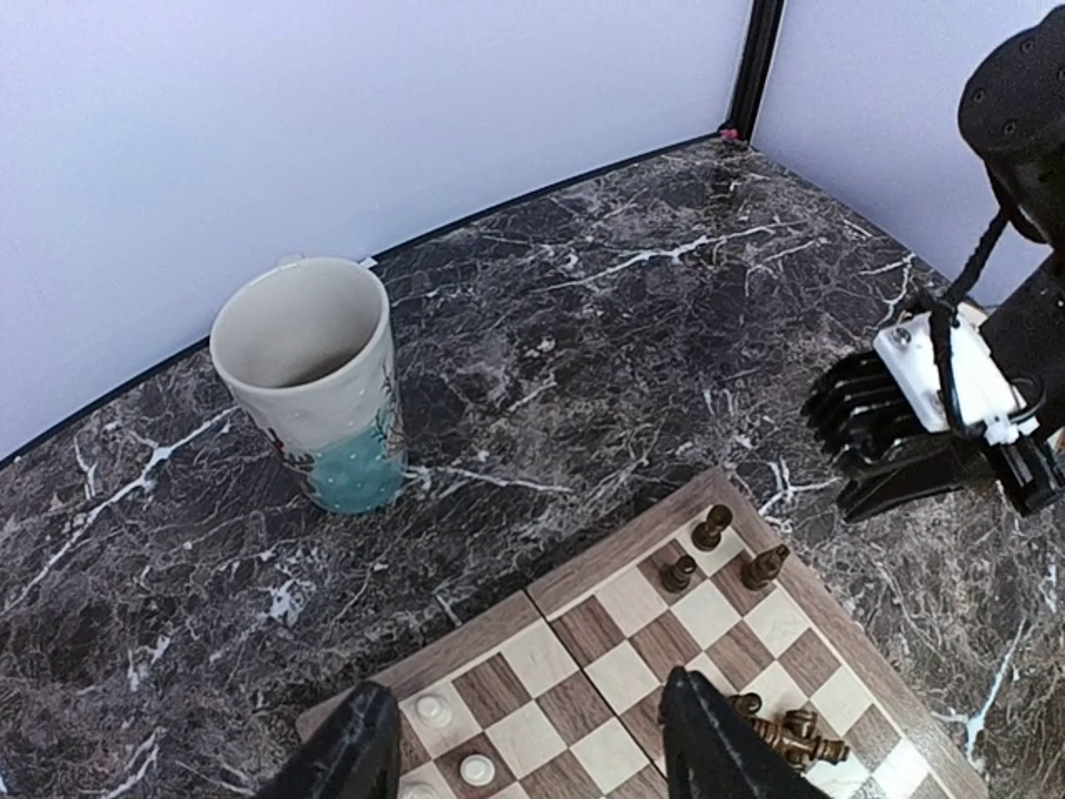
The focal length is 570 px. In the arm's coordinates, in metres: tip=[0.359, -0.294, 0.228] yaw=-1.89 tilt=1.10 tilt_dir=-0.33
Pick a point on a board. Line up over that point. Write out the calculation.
Board: pixel (549, 681)
Where the gripper would land: (517, 760)
Offset right in the picture ≈ 0.016 m
Offset up in the picture ≈ 0.040 m
Picture right, in the arm's axes = (cos(yaw), sin(yaw)) = (cos(-1.89), sin(-1.89)) = (-0.314, -0.949)
Picture up, in the arm's axes = (-sin(yaw), cos(yaw)) = (0.949, -0.314)
Move = offset right * picture right + offset up * picture up = 0.016 * (-0.314, -0.949) + 0.040 * (0.949, -0.314) = (0.033, -0.028) m
Goal = tip + move = (0.359, -0.294) + (0.033, -0.028) = (0.392, -0.322) m
Distance to move = sqrt(0.033^2 + (-0.028)^2) = 0.043 m
Lined up to begin with (within 0.02 m)? 0.043 >= 0.02, so no
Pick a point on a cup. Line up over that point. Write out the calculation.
Cup: pixel (302, 340)
Where the gripper would land: (517, 760)
Offset right in the picture ≈ -0.125 m
Offset up in the picture ≈ 0.207 m
Picture right, in the arm's axes = (cos(yaw), sin(yaw)) = (cos(-1.89), sin(-1.89)) = (-0.314, -0.949)
Picture up, in the arm's axes = (-sin(yaw), cos(yaw)) = (0.949, -0.314)
Move = offset right * picture right + offset up * picture up = -0.125 * (-0.314, -0.949) + 0.207 * (0.949, -0.314) = (0.236, 0.054) m
Goal = tip + move = (0.359, -0.294) + (0.236, 0.054) = (0.595, -0.240) m
Distance to move = sqrt(0.236^2 + 0.054^2) = 0.242 m
Lined up to begin with (within 0.02 m)? 0.242 >= 0.02, so no
